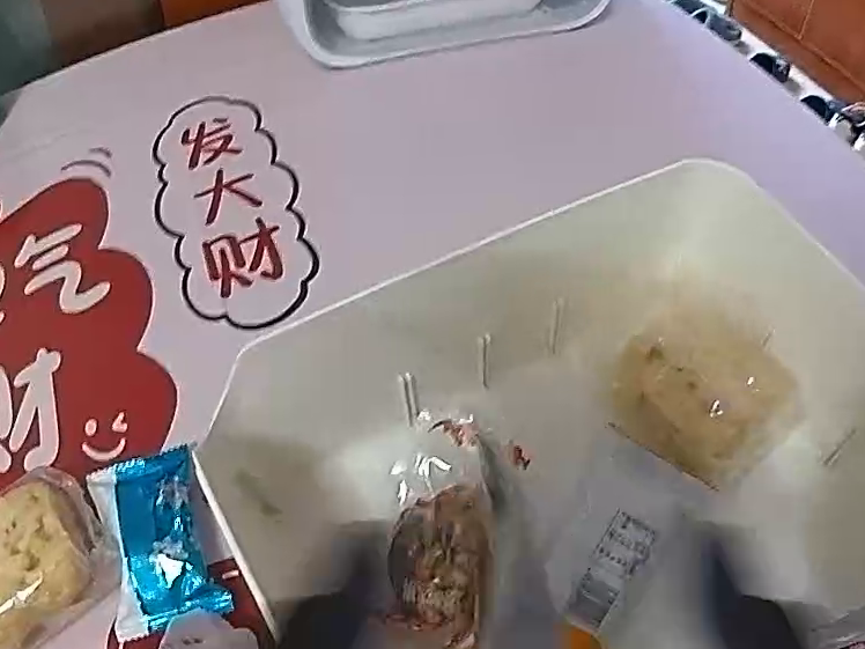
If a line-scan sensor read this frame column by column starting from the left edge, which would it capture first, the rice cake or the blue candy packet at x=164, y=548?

The blue candy packet.

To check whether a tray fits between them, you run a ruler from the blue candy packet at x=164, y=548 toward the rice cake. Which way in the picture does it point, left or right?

Right.

